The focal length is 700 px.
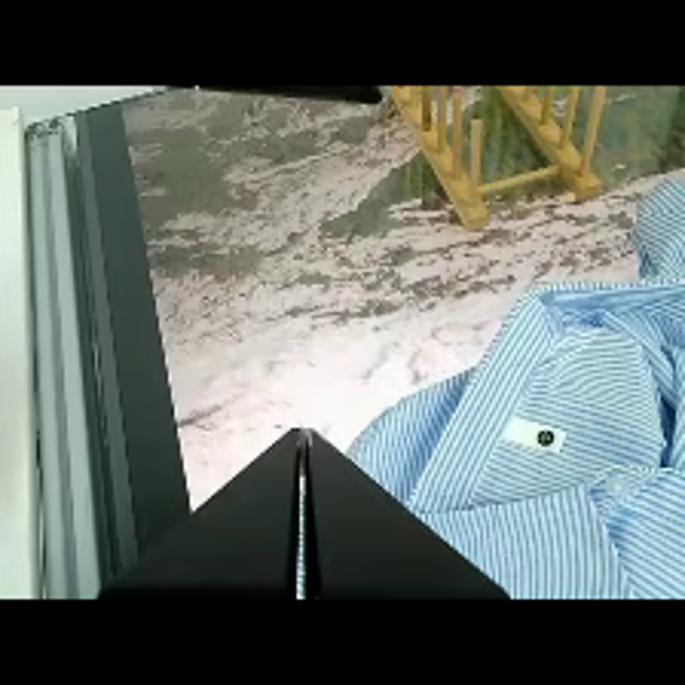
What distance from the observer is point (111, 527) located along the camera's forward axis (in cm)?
51.2

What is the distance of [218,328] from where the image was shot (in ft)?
2.015

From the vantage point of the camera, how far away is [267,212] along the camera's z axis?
2.299 ft

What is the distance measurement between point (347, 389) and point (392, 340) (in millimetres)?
60

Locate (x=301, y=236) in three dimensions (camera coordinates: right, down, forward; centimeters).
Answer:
(0.4, -13.7, 66.9)

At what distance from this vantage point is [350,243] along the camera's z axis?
652 mm

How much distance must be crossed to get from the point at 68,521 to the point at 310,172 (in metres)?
0.424

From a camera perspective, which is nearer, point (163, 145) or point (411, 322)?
point (411, 322)

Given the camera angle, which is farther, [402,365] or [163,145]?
[163,145]

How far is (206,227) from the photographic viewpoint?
70.2 cm

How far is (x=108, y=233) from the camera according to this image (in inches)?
28.49

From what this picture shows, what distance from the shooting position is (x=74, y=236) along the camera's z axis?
0.737 meters

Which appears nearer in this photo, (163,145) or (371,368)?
(371,368)

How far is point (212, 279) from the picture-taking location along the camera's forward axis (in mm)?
655

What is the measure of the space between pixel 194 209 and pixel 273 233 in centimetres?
10.2

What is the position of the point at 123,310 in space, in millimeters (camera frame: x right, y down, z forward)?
(-160, -64, 649)

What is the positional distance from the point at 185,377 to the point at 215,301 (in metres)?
0.088

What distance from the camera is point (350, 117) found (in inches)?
30.57

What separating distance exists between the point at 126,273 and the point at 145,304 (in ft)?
0.165

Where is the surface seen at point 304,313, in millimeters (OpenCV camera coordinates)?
(6, -58, 607)

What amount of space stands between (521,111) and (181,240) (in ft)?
1.232
